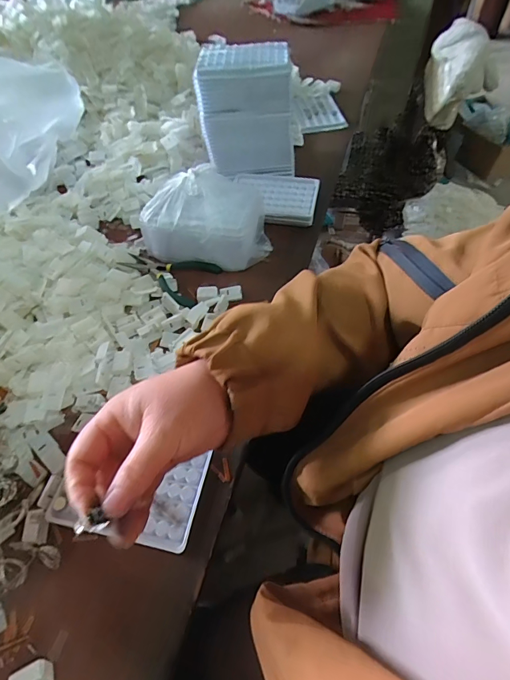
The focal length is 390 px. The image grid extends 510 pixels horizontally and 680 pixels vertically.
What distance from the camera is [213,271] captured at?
0.526 metres

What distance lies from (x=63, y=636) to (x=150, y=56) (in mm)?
917

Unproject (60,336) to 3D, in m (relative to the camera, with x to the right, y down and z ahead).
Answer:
(-0.217, -0.004, 0.435)

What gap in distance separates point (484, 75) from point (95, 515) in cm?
131.6

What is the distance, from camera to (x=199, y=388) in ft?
0.822

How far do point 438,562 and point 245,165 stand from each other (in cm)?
58.6

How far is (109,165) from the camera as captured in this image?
653 millimetres

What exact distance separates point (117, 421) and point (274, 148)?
517 millimetres

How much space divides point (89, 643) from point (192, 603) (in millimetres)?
81

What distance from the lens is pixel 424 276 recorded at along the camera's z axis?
0.937 feet

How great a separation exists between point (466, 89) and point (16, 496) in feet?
3.887

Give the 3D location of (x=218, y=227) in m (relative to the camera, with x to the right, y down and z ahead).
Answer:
(-0.045, -0.137, 0.475)

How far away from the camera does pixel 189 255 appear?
51.5cm

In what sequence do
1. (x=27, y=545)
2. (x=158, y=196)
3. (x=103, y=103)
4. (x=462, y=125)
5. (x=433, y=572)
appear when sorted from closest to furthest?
(x=433, y=572) → (x=27, y=545) → (x=158, y=196) → (x=103, y=103) → (x=462, y=125)

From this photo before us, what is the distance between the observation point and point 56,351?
1.394 ft

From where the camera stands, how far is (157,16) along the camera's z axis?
1180mm

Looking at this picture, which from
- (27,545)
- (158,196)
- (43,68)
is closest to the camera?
(27,545)

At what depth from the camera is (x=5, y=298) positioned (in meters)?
0.450

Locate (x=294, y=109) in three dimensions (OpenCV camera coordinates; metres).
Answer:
(0.076, -0.442, 0.747)

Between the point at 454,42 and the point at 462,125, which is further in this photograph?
the point at 462,125

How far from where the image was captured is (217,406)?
0.258m

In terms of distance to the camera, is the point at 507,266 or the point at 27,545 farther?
the point at 27,545

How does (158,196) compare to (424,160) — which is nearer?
(158,196)
